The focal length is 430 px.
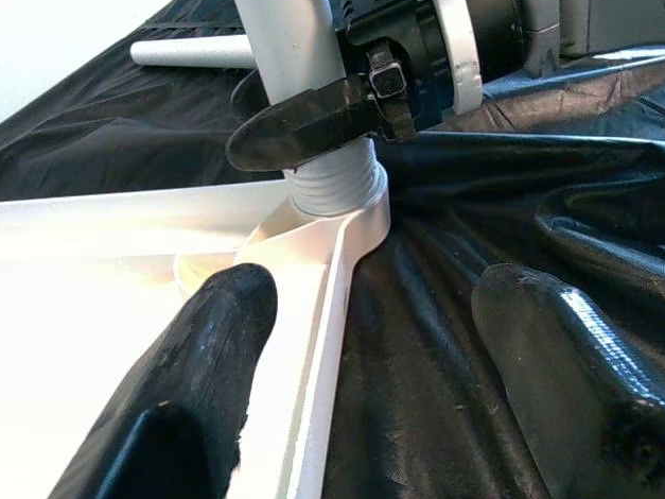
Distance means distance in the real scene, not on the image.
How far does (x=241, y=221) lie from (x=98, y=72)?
35.8 cm

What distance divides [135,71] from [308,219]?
1.143 ft

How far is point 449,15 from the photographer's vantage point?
14.7 cm

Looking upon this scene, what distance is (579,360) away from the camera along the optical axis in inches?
2.51

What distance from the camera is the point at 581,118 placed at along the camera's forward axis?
253 millimetres

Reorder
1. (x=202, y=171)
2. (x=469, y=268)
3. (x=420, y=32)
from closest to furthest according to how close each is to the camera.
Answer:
(x=420, y=32), (x=469, y=268), (x=202, y=171)

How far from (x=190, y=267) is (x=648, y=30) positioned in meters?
0.211

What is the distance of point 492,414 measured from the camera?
0.520 ft

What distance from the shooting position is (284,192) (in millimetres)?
217

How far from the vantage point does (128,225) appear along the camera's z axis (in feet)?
0.771

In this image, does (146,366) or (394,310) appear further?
(394,310)

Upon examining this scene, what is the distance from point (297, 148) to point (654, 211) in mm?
165

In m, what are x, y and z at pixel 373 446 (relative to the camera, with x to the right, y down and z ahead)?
(0.015, 0.071, 0.157)

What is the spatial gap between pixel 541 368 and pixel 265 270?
0.062 m

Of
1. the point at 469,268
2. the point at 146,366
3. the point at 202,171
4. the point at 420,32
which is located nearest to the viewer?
the point at 146,366

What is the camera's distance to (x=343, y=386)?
17.3 centimetres

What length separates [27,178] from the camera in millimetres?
326

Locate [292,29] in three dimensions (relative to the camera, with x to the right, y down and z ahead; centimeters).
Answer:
(-1.5, -8.3, 16.1)

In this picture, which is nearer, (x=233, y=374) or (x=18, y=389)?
(x=233, y=374)

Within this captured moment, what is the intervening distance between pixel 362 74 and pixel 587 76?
0.648ft

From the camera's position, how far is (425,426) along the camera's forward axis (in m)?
0.160

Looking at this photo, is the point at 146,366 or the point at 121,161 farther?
the point at 121,161

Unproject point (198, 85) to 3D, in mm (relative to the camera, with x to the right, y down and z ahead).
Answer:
(-122, -150, 392)
